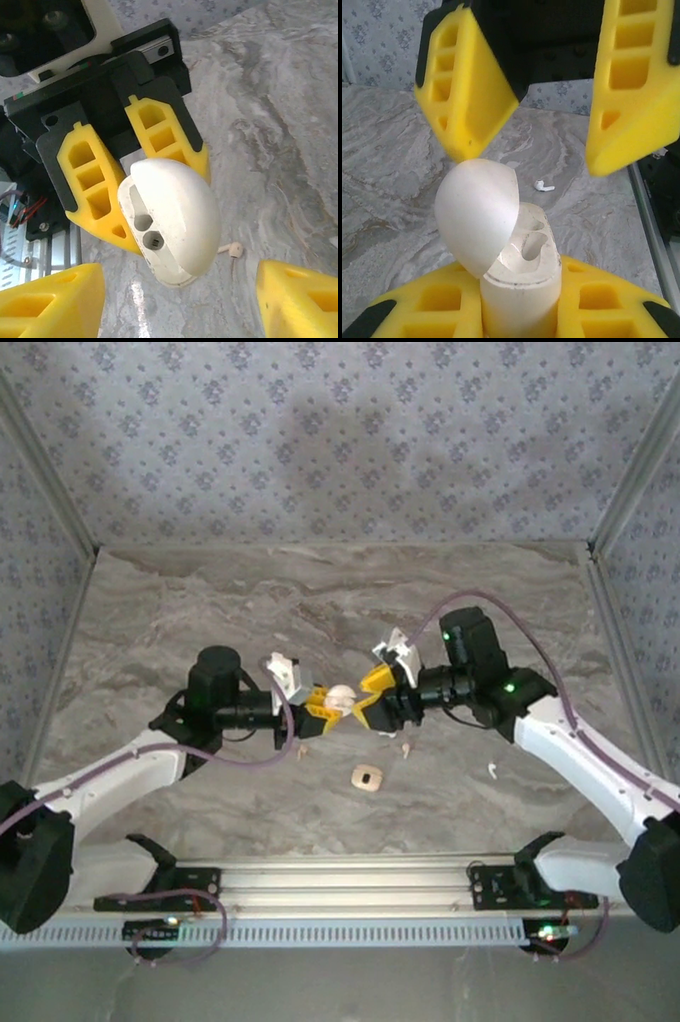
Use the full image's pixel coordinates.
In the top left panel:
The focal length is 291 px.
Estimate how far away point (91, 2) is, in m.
0.126
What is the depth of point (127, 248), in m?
0.119
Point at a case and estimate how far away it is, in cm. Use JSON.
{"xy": [176, 217], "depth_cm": 9.1}
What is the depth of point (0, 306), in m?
0.066
